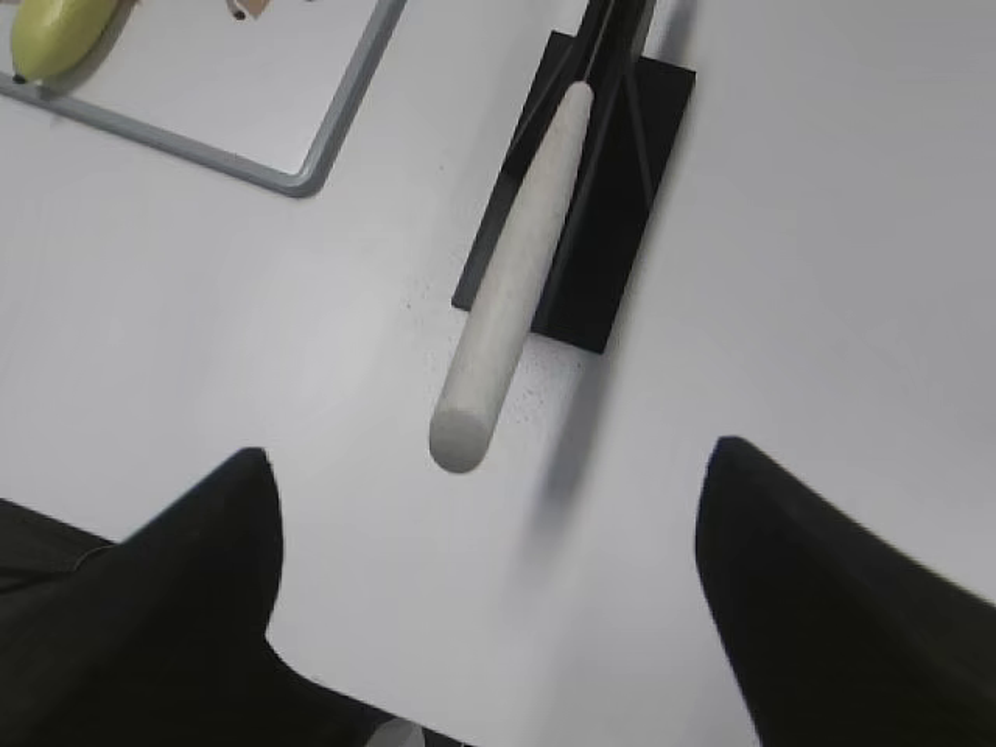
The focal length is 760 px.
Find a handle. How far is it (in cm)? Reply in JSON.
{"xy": [489, 350], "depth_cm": 21.8}
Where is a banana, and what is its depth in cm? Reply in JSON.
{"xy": [53, 35], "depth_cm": 37.6}
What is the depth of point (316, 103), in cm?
39.3
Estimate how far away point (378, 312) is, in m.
0.376
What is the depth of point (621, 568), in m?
0.348
